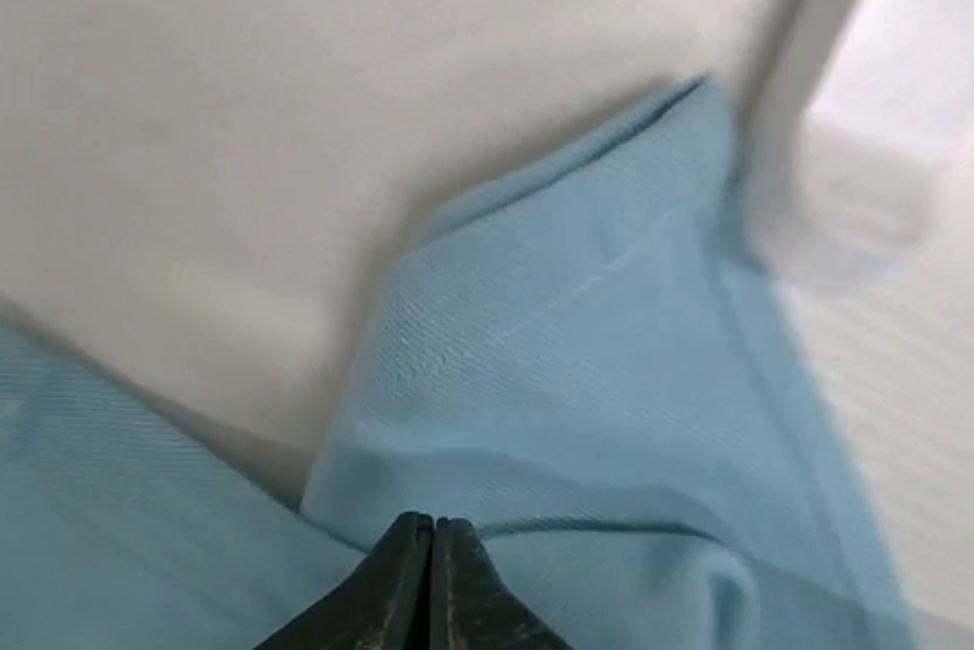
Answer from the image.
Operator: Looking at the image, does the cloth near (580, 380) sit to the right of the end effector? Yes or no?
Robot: yes
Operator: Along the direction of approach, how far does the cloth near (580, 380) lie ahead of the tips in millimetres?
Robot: 38
